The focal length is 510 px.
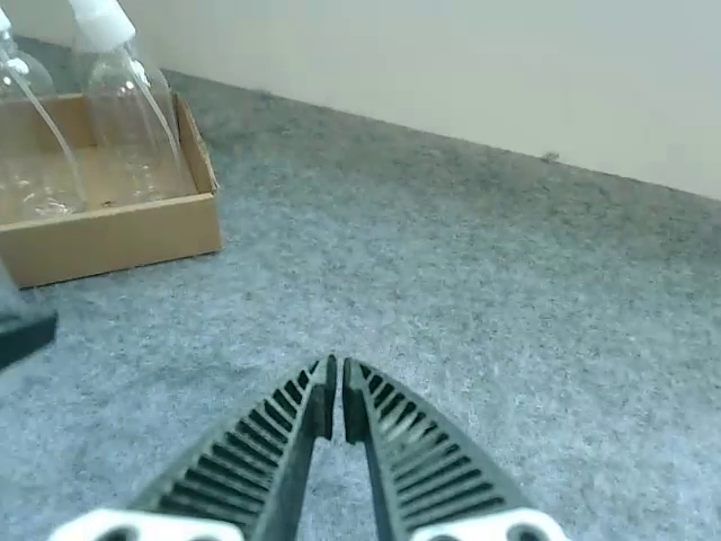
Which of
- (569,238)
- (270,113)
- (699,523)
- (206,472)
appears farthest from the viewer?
(270,113)

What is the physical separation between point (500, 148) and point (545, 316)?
0.653 ft

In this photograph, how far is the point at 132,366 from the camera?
241 mm

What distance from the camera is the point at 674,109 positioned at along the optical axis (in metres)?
0.38

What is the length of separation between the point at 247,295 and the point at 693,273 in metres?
0.28

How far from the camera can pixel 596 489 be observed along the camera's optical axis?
8.54 inches

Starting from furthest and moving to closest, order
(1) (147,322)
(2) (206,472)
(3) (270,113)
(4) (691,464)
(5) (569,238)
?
(3) (270,113), (5) (569,238), (1) (147,322), (4) (691,464), (2) (206,472)

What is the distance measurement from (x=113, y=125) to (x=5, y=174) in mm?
115

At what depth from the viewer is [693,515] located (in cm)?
21.2

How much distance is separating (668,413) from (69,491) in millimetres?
268

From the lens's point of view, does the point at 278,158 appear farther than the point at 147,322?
Yes

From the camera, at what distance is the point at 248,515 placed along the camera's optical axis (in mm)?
76

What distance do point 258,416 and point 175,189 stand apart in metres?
0.28

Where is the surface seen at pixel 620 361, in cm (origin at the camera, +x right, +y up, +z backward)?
(13.1, -4.8, -27.2)

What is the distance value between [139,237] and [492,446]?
21.1 centimetres

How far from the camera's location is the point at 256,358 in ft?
0.82

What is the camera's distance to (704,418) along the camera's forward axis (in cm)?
24.9

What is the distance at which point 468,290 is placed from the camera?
302mm

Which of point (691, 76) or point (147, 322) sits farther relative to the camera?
point (691, 76)

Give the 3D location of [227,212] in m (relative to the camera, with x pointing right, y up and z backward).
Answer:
(-0.097, 0.039, -0.338)

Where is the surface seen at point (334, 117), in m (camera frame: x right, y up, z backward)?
(-0.035, 0.137, -0.455)

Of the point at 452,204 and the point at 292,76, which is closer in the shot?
the point at 452,204

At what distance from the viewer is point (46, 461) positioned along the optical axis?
204 mm
